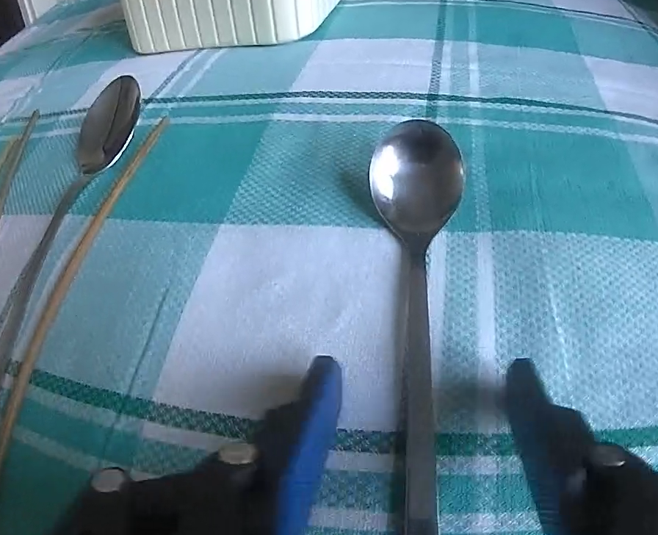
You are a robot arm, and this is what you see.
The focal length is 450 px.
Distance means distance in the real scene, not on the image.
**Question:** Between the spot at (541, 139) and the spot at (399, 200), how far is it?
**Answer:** about 86 mm

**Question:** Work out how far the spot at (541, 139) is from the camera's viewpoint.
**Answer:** about 189 mm

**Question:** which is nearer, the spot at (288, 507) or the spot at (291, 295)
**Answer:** the spot at (288, 507)

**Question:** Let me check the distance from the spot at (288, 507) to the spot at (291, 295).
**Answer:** about 86 mm

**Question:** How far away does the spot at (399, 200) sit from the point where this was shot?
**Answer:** about 160 mm

